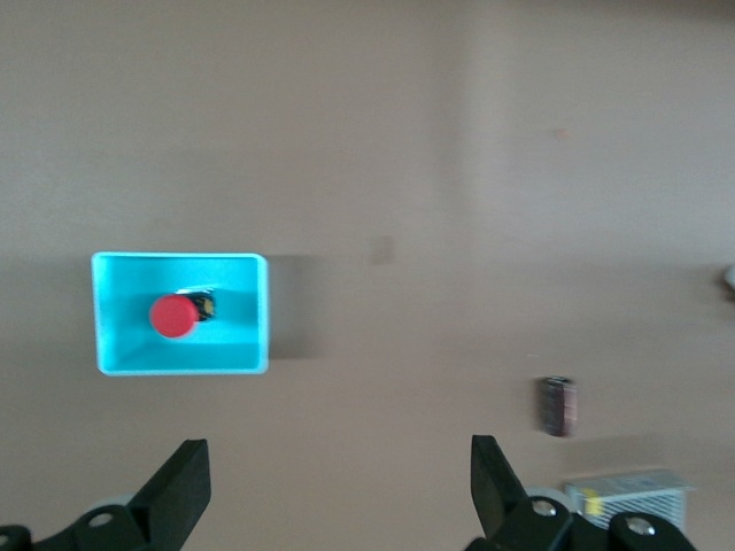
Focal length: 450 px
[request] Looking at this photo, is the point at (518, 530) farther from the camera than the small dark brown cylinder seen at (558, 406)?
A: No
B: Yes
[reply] A
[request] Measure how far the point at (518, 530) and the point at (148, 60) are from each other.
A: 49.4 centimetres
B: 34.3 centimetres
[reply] A
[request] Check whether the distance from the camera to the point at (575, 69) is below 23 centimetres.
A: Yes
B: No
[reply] B
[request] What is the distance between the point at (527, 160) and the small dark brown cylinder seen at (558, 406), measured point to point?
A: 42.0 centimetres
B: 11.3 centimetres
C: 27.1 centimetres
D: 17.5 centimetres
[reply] C
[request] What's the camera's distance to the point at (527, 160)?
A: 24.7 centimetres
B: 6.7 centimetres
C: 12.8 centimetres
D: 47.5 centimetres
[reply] D
